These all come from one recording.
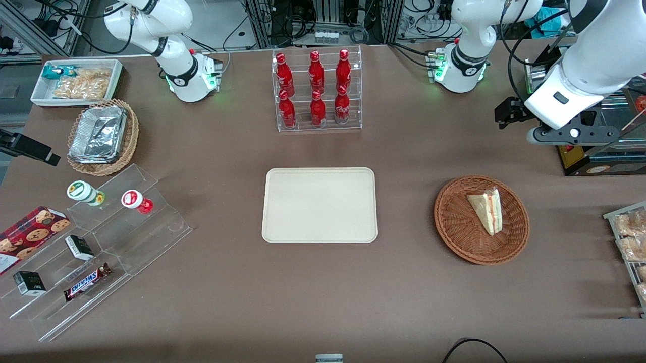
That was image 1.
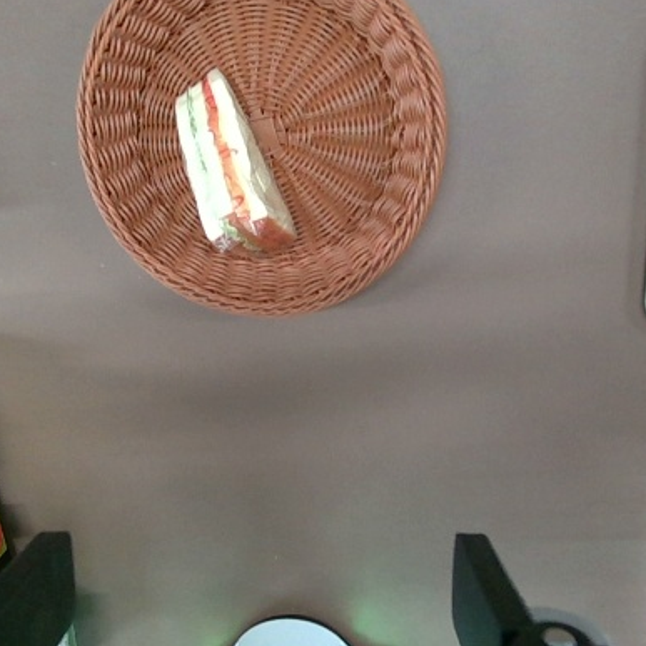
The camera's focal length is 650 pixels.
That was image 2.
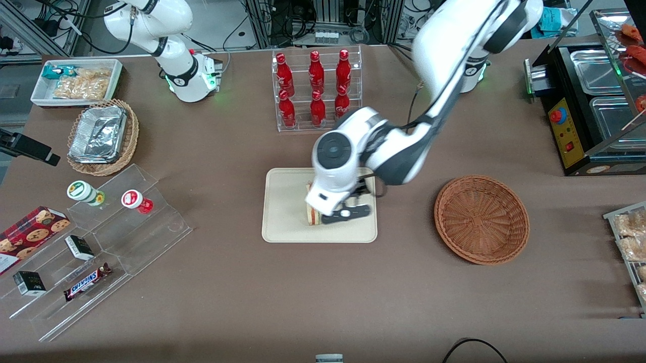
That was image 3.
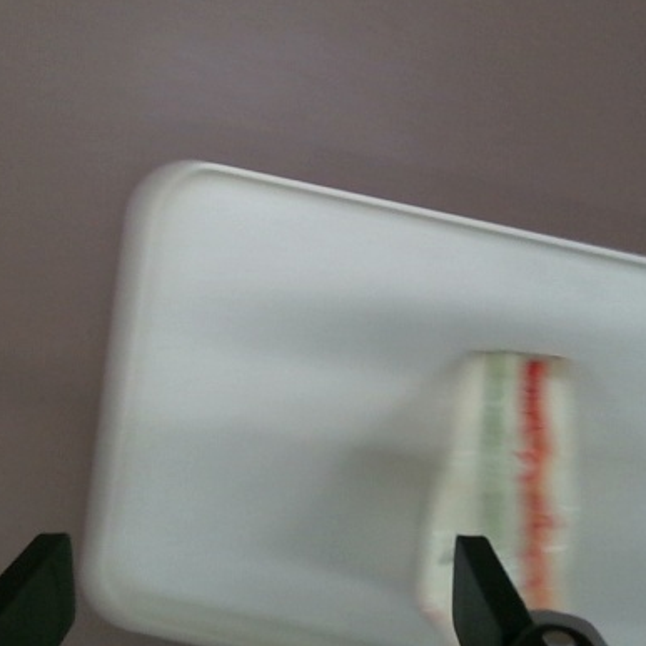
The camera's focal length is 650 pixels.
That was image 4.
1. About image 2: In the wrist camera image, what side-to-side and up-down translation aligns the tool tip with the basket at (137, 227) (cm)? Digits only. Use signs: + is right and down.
-13.8, -7.8
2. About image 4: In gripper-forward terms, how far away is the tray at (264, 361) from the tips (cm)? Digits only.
18.9
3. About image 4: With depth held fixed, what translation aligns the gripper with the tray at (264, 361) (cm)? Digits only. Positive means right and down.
-1.5, -0.8
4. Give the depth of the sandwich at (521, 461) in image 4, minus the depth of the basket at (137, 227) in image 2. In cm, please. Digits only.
-23.2
